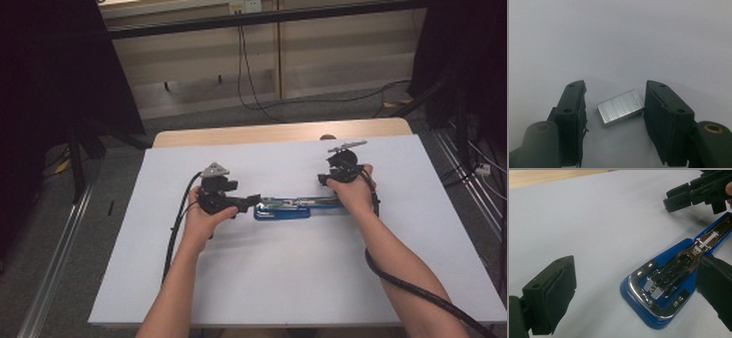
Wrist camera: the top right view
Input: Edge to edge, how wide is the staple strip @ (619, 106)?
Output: 13 mm
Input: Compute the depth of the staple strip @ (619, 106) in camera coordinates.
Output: 105 mm
